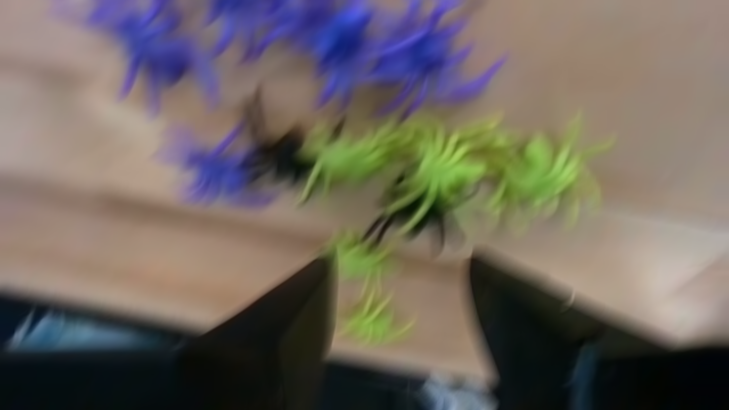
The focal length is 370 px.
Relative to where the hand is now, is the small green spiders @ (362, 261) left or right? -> Left.
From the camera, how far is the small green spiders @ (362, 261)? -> 124 mm.
